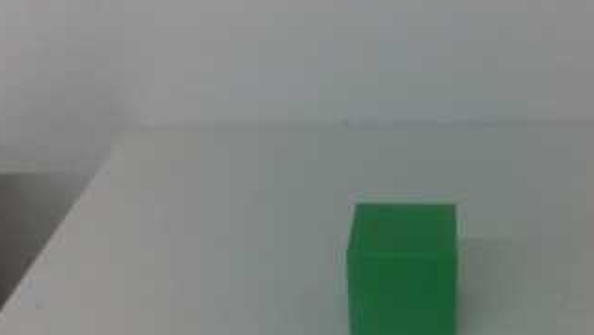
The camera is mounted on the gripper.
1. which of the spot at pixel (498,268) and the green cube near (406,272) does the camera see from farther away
The spot at pixel (498,268)
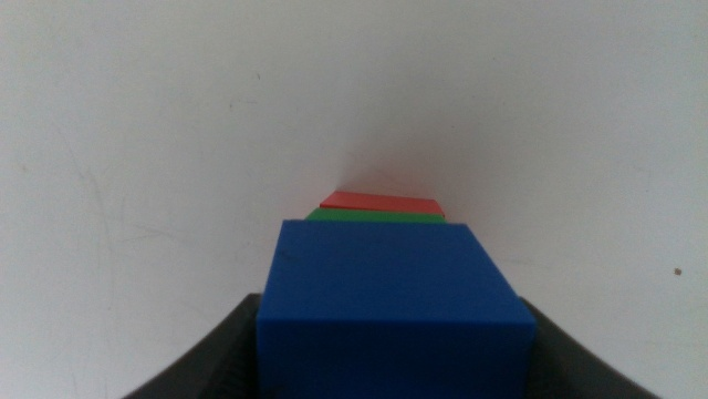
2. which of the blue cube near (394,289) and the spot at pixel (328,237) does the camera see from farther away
The spot at pixel (328,237)
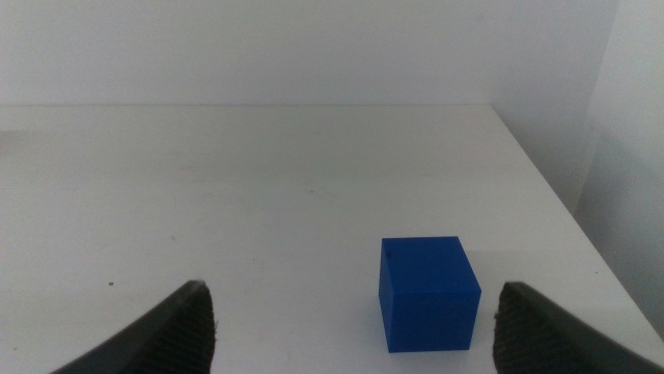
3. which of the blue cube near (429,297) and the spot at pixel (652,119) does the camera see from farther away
The spot at pixel (652,119)
